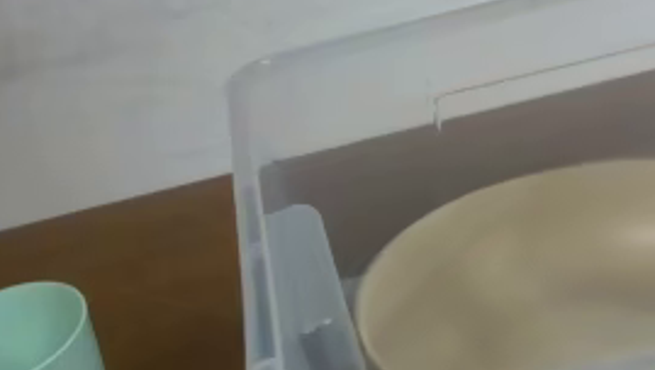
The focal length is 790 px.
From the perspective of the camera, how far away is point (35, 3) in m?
0.554

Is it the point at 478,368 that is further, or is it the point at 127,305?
the point at 127,305

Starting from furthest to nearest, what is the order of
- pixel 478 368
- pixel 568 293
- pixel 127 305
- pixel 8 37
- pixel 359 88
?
pixel 8 37
pixel 127 305
pixel 359 88
pixel 568 293
pixel 478 368

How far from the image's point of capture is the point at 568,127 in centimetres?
41.7

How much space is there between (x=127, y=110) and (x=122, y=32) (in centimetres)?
5.8

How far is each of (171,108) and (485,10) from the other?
28.3 cm

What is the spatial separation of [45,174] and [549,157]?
14.89 inches

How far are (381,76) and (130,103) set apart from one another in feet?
0.858

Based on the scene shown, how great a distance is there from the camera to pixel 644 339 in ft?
1.115

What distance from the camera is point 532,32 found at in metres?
0.394

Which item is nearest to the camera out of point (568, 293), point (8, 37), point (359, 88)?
point (568, 293)

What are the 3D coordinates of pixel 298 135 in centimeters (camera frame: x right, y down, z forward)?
(-1.5, -2.4, 39.8)

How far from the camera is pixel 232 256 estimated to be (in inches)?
19.95

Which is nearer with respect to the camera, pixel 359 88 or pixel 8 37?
pixel 359 88

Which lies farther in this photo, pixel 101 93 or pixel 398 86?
pixel 101 93

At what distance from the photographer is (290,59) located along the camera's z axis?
15.08 inches

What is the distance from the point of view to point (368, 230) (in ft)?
1.393

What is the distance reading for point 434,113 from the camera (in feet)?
1.325

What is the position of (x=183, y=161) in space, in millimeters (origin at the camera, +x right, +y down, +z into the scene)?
(-112, -17, 613)

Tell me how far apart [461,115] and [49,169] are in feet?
1.124

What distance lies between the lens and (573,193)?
390mm

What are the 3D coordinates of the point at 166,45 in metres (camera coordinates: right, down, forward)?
(-0.117, -0.100, 0.576)

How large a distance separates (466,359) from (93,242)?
0.326 metres
